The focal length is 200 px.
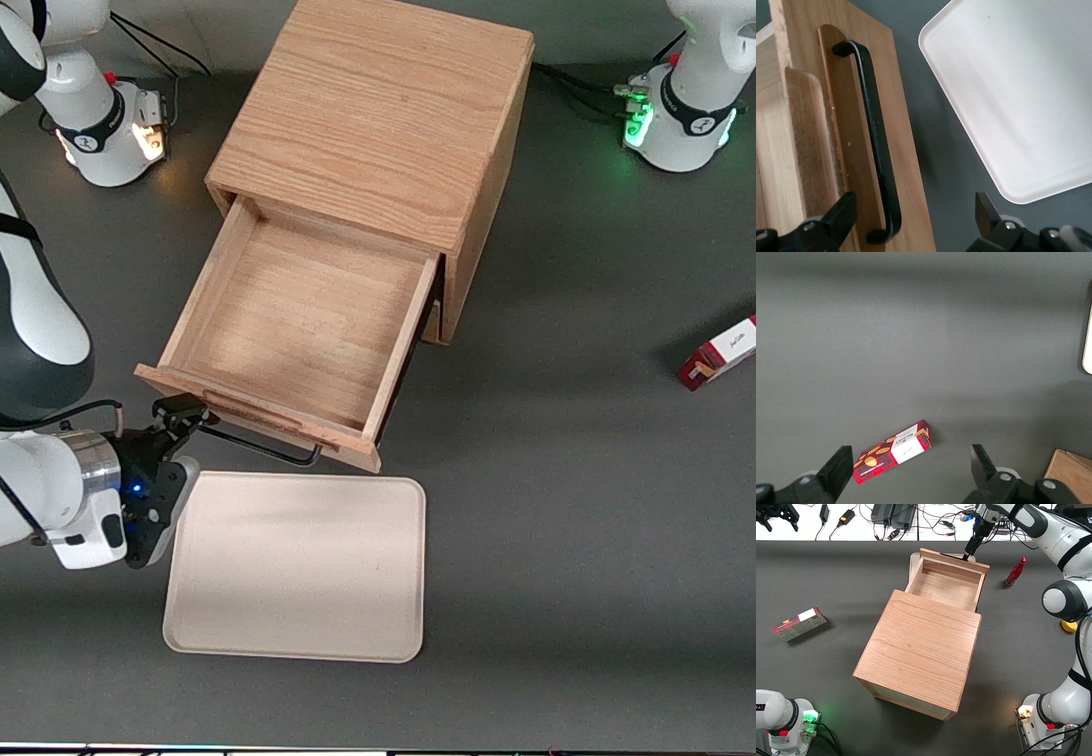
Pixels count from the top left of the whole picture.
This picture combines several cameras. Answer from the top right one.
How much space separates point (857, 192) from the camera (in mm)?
155

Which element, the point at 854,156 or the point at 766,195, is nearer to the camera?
the point at 854,156

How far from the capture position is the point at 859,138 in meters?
0.167

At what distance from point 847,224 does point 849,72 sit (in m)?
0.115

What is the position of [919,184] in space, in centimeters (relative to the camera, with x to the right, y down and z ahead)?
(-0.8, 6.9, 23.9)

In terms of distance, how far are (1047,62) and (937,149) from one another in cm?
24.7

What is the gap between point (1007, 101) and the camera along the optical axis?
0.351 meters

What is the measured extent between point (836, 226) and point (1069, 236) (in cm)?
11.3

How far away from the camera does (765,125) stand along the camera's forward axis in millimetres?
337

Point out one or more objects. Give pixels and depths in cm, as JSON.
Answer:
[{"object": "handle", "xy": [874, 136], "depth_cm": 14.3}]

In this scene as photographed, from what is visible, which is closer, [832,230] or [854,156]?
[832,230]

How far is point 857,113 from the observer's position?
6.62 inches

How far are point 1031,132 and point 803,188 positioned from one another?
328 mm

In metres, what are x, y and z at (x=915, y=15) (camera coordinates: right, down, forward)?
(-0.024, -0.234, 0.426)

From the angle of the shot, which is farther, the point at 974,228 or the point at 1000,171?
the point at 974,228

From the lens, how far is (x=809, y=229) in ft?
0.305

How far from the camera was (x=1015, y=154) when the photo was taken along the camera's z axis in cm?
35.0

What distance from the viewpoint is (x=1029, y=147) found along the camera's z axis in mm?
339
